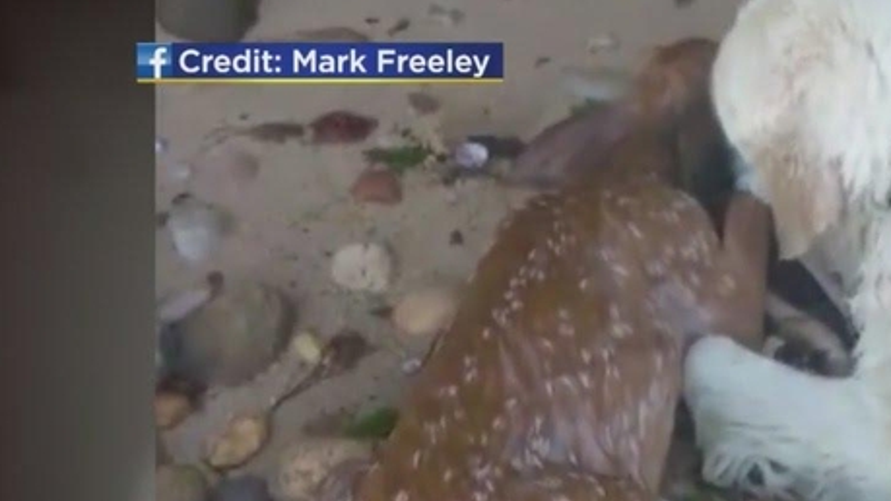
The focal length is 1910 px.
Estimate the physical length of the rock near 233,334 from the picture. [feet]
Answer: 0.4 feet.
please estimate depth for the rock near 233,334
[feet]
Answer: 5.3 feet.
